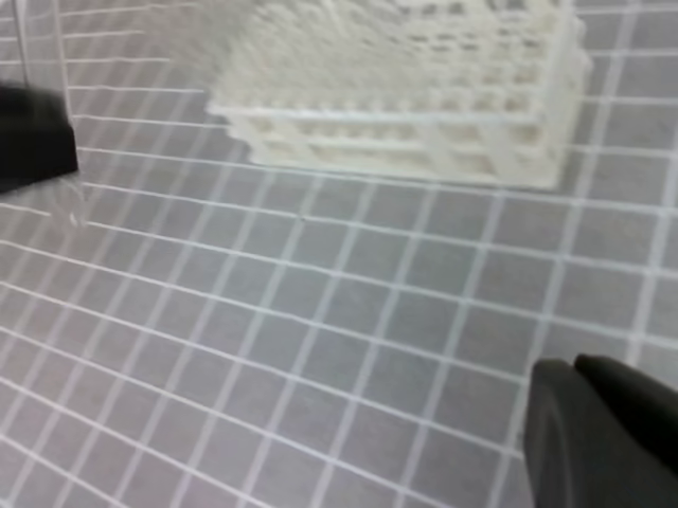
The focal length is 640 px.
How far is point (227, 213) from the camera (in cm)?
49.8
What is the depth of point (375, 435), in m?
0.369
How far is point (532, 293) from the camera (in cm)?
36.8
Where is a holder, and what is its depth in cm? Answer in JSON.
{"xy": [424, 118], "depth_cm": 37.3}
